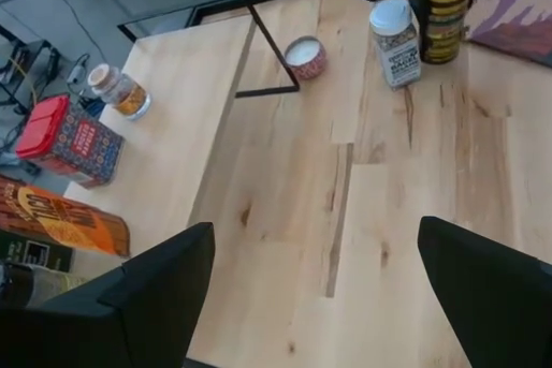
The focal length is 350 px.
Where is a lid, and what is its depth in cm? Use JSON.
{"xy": [41, 130], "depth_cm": 33.1}
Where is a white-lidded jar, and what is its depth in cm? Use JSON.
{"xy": [396, 41], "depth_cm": 39.4}
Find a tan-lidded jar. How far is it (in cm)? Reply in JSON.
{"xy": [115, 87], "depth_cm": 38.1}
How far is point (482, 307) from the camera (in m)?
0.08
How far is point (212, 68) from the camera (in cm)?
40.0
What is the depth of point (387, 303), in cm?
36.0
